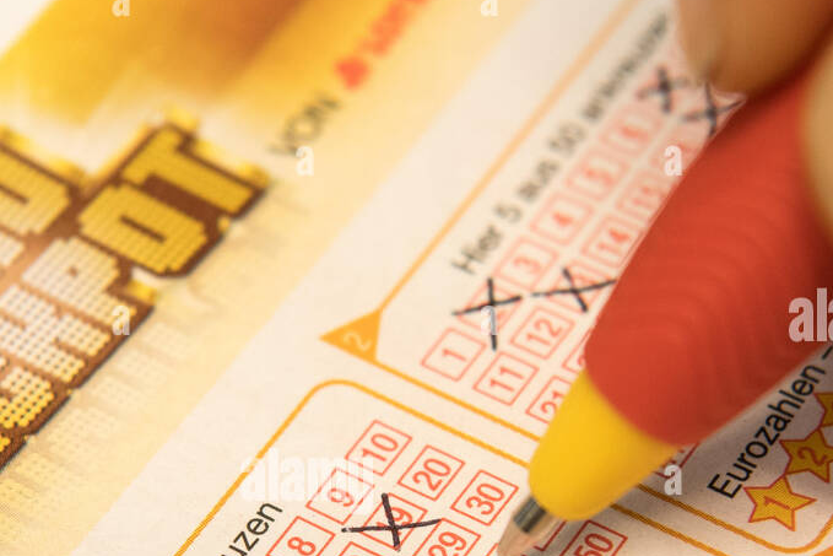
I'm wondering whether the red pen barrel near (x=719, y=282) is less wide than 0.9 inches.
yes
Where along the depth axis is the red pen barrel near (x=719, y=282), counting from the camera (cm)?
10.7 centimetres
